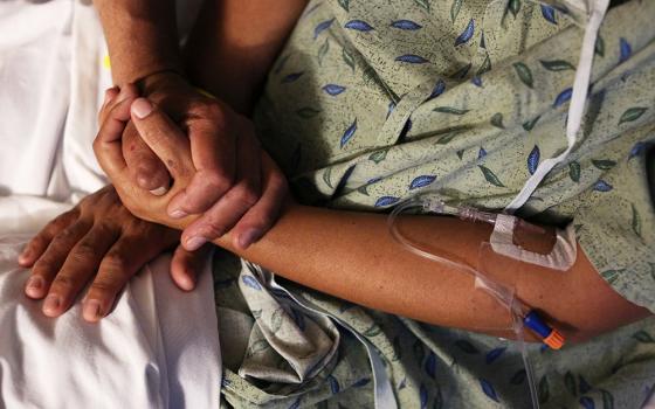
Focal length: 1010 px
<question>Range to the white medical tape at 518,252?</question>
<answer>74.5 cm</answer>
